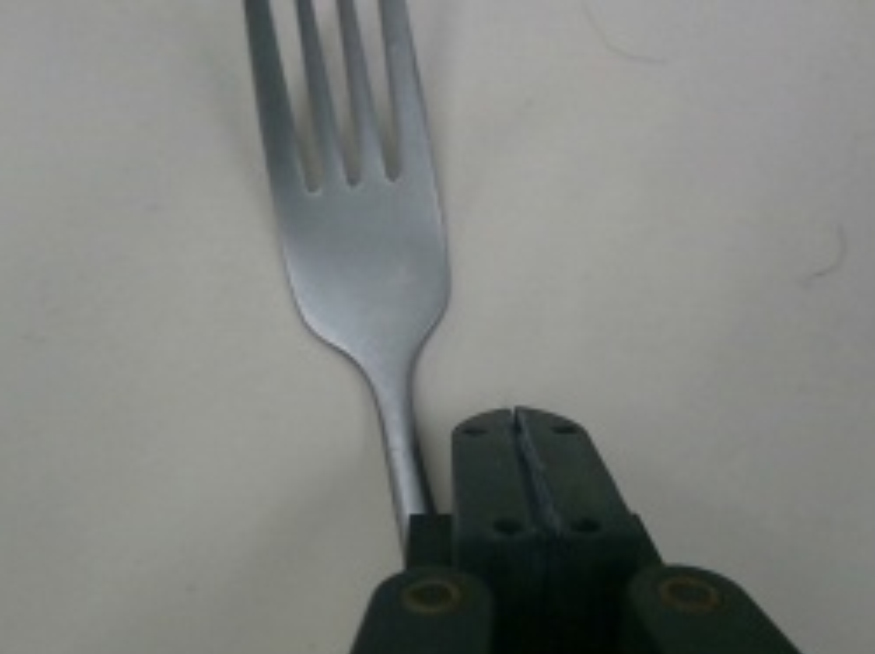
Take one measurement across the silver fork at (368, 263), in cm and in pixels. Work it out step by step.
Physical span ~ 2.3 cm
Edge pixels: (292, 276), (444, 251)
Span in the image = sqrt((444 - 292)**2 + (276 - 251)**2) = 154 px
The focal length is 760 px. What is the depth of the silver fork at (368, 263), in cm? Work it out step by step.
Distance from the camera = focal length * physical span / span in the image = 760 * 2.3 / 154 = 11.4 cm
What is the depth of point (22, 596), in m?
0.10
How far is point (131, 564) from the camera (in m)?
0.11
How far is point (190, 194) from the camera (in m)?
0.11
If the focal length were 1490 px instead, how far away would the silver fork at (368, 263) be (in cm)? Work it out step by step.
Distance from the camera = focal length * physical span / span in the image = 1490 * 2.3 / 154 = 22.3 cm
